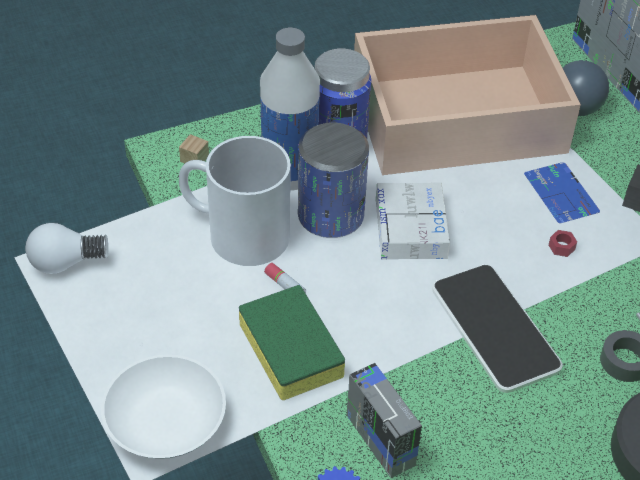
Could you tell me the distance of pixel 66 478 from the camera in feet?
6.455

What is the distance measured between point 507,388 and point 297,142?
35.2 centimetres

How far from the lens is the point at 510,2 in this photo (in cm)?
286.6

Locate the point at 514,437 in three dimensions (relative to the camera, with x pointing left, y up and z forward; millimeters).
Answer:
(-186, -189, 1143)

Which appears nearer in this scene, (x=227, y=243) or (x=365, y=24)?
(x=227, y=243)

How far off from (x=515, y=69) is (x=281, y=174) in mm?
399

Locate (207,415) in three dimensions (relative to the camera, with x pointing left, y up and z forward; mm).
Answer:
(107, -167, 1140)

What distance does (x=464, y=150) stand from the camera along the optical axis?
1372 millimetres

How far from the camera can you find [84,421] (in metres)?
2.043

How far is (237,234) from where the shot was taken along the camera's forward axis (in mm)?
1245

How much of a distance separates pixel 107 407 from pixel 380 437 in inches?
10.17

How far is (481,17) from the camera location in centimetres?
282.4

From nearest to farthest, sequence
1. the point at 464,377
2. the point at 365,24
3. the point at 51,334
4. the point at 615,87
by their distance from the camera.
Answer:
1. the point at 464,377
2. the point at 615,87
3. the point at 51,334
4. the point at 365,24

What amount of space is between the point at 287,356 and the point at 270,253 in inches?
5.93

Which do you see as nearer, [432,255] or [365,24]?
[432,255]

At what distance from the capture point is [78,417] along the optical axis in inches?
80.62

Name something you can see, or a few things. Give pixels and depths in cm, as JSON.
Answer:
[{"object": "can", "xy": [332, 179], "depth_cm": 123.7}, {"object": "sponge", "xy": [291, 342], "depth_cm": 117.5}]

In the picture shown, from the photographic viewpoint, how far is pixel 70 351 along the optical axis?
3.932ft
